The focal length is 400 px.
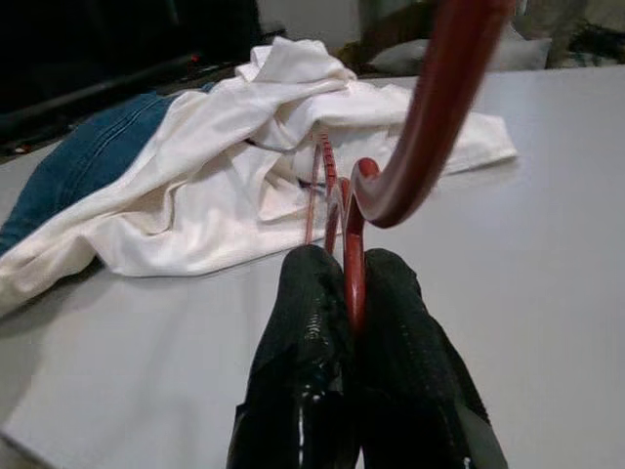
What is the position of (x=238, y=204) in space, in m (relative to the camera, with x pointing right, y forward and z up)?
(-0.057, 0.303, 0.019)

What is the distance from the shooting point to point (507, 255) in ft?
0.760

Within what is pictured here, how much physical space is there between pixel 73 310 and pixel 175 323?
8.3 centimetres

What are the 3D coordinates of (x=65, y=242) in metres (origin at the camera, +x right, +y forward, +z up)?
(-0.171, 0.272, -0.010)

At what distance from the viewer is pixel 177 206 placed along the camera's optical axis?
0.965ft

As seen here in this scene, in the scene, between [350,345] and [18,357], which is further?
[18,357]

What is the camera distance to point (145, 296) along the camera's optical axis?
0.846ft

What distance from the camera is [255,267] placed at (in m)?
0.263

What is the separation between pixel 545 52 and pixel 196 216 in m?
0.998

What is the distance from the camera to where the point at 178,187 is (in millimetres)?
295

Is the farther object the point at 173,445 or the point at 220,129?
the point at 220,129

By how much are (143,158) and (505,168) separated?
0.290 meters

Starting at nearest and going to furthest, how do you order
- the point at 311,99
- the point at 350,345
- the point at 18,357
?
the point at 350,345 → the point at 18,357 → the point at 311,99

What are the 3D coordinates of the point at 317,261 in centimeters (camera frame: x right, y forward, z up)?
(0.1, 8.2, -0.7)

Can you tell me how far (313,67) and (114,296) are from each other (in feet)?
0.735

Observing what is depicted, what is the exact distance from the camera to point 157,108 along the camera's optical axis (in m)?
0.385

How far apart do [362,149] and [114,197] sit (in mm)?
191

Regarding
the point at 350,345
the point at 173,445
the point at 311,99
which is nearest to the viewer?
the point at 350,345

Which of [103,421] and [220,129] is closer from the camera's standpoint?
[103,421]

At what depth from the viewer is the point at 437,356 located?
6.1 centimetres

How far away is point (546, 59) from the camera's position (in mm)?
955

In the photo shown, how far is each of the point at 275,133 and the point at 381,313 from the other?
24.9 cm

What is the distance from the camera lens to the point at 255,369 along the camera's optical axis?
6.3 cm
